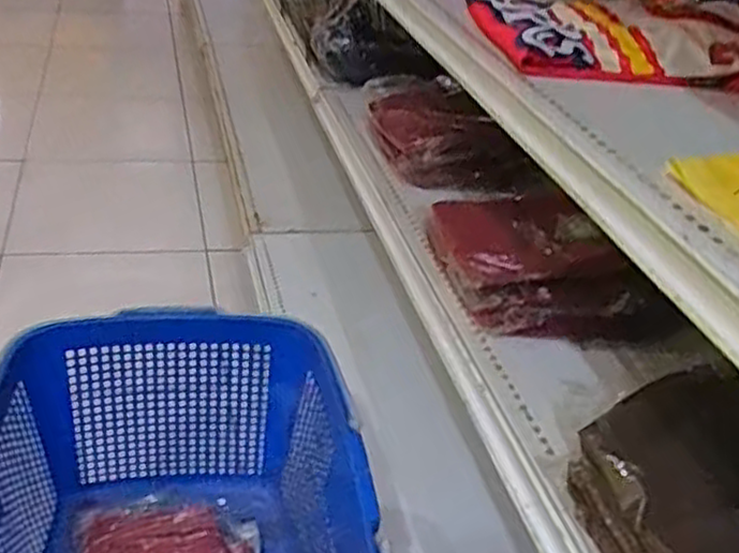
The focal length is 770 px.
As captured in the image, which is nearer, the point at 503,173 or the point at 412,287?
the point at 412,287

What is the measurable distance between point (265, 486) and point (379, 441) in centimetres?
19.8

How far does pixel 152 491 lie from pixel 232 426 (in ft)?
0.35

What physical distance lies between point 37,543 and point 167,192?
1468 millimetres

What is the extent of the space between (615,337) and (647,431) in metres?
0.20

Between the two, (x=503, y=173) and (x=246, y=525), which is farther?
(x=503, y=173)

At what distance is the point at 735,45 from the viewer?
2.261 feet

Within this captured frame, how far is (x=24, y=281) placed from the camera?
5.043ft

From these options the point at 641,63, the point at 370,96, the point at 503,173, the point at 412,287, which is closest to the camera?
the point at 641,63

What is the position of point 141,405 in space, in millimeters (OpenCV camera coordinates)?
(-226, 127, 746)

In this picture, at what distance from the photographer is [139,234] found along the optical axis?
6.728ft

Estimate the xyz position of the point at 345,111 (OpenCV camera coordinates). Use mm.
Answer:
(-39, -264, 1214)

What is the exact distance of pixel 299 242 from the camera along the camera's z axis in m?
1.33

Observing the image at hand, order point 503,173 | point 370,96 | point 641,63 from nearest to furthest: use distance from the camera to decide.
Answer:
point 641,63
point 503,173
point 370,96

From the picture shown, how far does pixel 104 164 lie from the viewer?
6.408 feet

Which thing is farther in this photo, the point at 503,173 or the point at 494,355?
the point at 503,173

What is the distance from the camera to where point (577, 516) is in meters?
0.58

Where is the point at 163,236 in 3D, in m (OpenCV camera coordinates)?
(-0.573, -0.112, 2.084)

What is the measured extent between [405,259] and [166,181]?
4.306 feet

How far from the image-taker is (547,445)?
64.5cm

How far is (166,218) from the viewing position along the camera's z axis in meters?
2.06

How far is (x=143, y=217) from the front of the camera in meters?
2.04

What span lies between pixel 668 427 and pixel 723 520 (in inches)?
2.70
